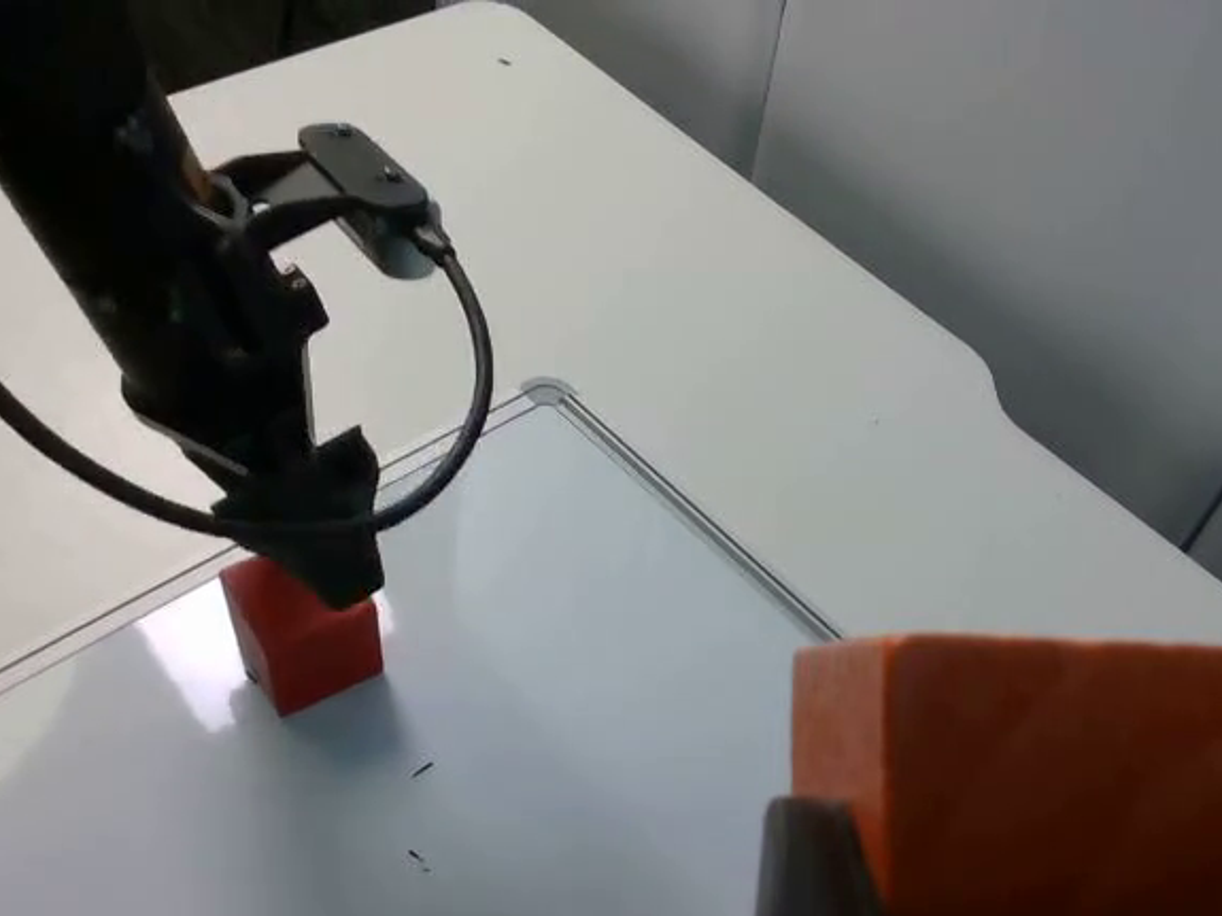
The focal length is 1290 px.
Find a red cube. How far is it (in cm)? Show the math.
Position in the image: (304, 636)
Opposite edges: (238, 645), (377, 607)
Size in the image = √((377 − 238)² + (645 − 607)²) = 144 px
True size ≈ 6.4 cm
Depth = focal length × true size ÷ size in the image = 1290 × 6.4 ÷ 144 = 57.3 cm
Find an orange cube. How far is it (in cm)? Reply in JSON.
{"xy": [1070, 787], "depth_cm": 9.8}
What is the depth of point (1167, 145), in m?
0.666
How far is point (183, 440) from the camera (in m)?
0.430
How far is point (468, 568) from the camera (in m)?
0.623
